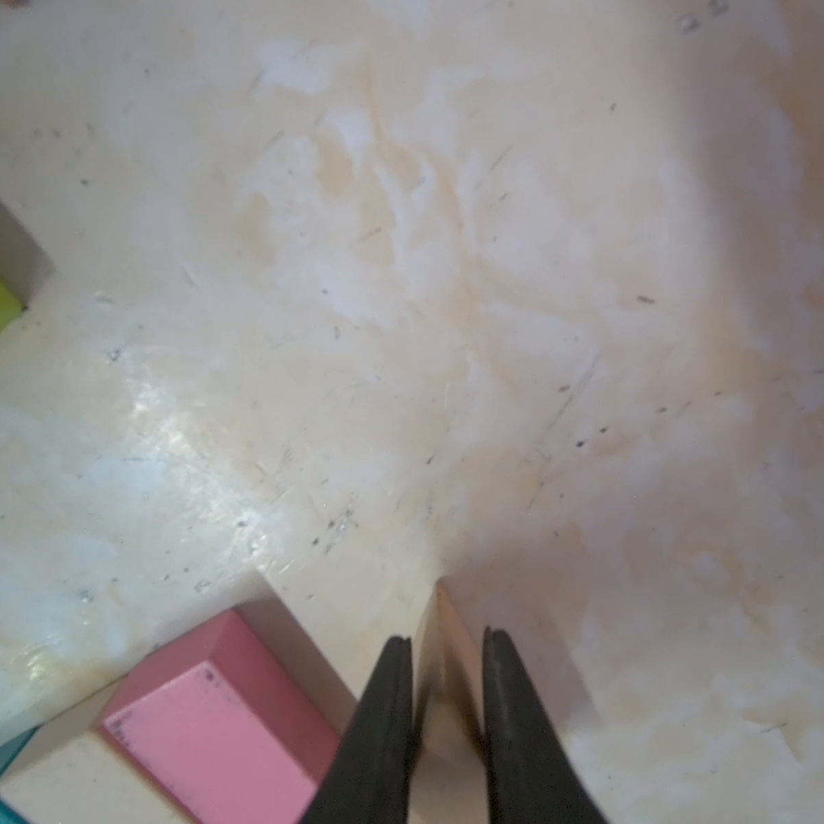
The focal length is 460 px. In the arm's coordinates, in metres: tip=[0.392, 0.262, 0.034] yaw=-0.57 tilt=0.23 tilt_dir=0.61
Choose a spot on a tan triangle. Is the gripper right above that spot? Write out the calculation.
Tan triangle: at (443, 614)
Spot straight below the gripper: (440, 597)
Offset right in the image ≈ 0.001 m
Offset up in the image ≈ -0.003 m
Image right, in the arm's axes = (cos(yaw), sin(yaw)) = (cos(-0.57), sin(-0.57)) = (0.842, -0.540)
Image up, in the arm's axes = (-sin(yaw), cos(yaw)) = (0.540, 0.842)
Move = offset right * image right + offset up * image up = 0.001 * (0.842, -0.540) + (-0.003) * (0.540, 0.842) = (-0.001, -0.003) m
New position = tip + move = (0.392, 0.262) + (-0.001, -0.003) = (0.391, 0.259) m
Distance to move = sqrt((-0.001)^2 + (-0.003)^2) = 0.003 m
Lined up (within 0.02 m)? 0.003 < 0.02, so yes
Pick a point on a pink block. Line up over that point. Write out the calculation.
Pink block: at (222, 727)
Spot straight below the gripper: (440, 597)
Offset right in the image ≈ -0.049 m
Offset up in the image ≈ -0.018 m
Image right, in the arm's axes = (cos(yaw), sin(yaw)) = (cos(-0.57), sin(-0.57)) = (0.842, -0.540)
Image up, in the arm's axes = (-sin(yaw), cos(yaw)) = (0.540, 0.842)
Move = offset right * image right + offset up * image up = -0.049 * (0.842, -0.540) + (-0.018) * (0.540, 0.842) = (-0.051, 0.011) m
New position = tip + move = (0.392, 0.262) + (-0.051, 0.011) = (0.341, 0.273) m
Distance to move = sqrt((-0.051)^2 + 0.011^2) = 0.052 m
Already lined up (within 0.02 m)? 0.052 >= 0.02, so no
